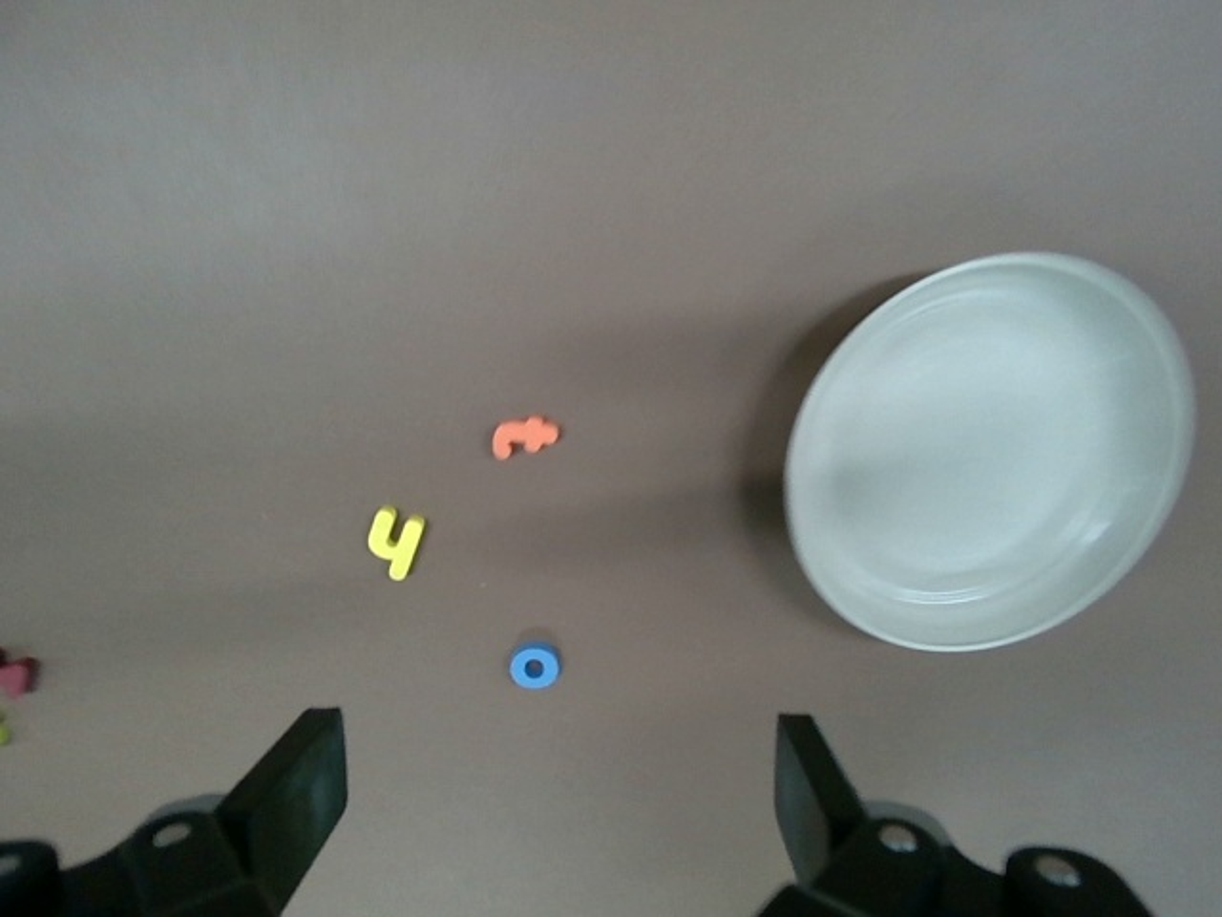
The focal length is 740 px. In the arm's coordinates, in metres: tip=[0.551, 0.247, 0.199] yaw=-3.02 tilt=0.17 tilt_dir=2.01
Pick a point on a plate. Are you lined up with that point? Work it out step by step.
Plate: pixel (990, 444)
Where the gripper would land: (566, 467)
Offset right in the image: about 0.212 m
Offset up in the image: about 0.007 m
Image right, in the arm's axes = (cos(yaw), sin(yaw)) = (cos(-3.02), sin(-3.02)) = (-0.993, -0.121)
Image up, in the arm's axes = (-sin(yaw), cos(yaw)) = (0.121, -0.993)
Move = offset right * image right + offset up * image up = 0.212 * (-0.993, -0.121) + 0.007 * (0.121, -0.993) = (-0.210, -0.033) m
Target = tip + move = (0.551, 0.247) + (-0.210, -0.033) = (0.341, 0.214) m
Distance to move = sqrt((-0.210)^2 + (-0.033)^2) = 0.213 m
Lined up (within 0.02 m)? 0.213 >= 0.02, so no
